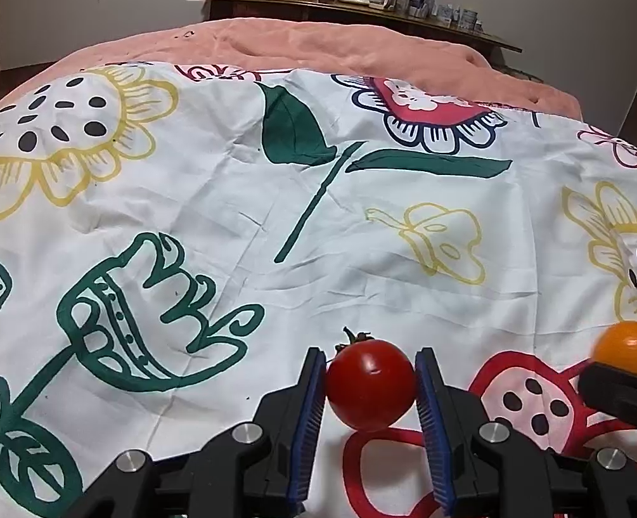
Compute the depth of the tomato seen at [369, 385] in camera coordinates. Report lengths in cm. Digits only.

11.0

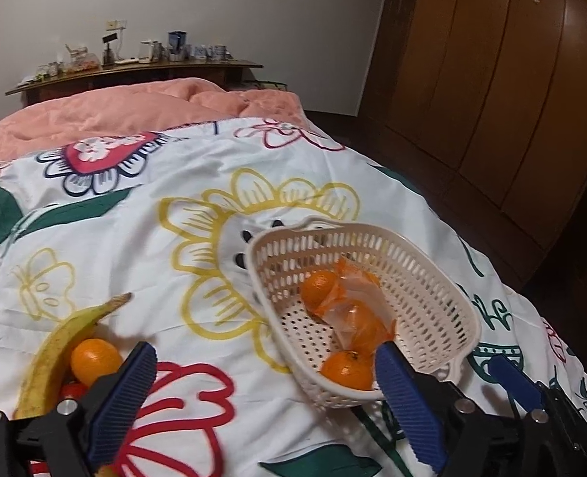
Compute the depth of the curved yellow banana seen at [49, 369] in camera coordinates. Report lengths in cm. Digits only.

13.1

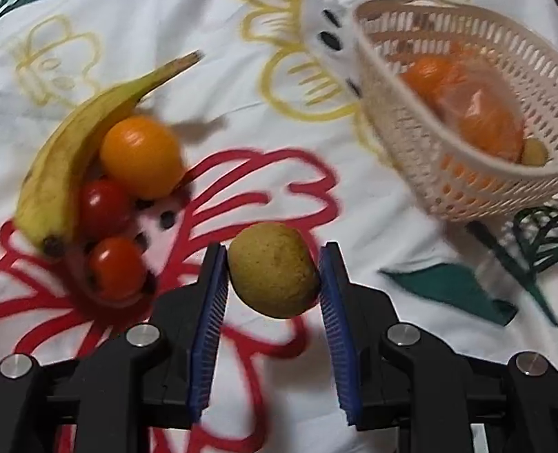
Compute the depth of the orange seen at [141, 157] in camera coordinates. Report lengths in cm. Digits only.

19.1

